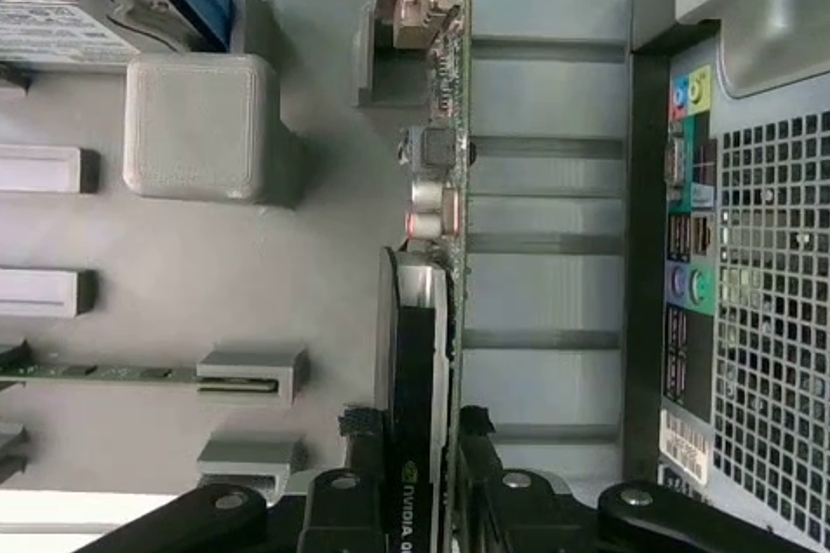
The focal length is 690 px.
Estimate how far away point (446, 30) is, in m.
0.158
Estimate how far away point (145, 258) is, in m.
0.272
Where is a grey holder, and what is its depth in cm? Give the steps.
Position in the image: (207, 139)
Opposite edges: (210, 201), (216, 57)
Span in the image = sqrt((216 - 210)^2 + (201 - 57)^2) = 144 px
Physical span ≈ 2.8 cm
Depth = focal length * physical span / span in the image = 690 * 2.8 / 144 = 13.4 cm
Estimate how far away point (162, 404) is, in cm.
27.3
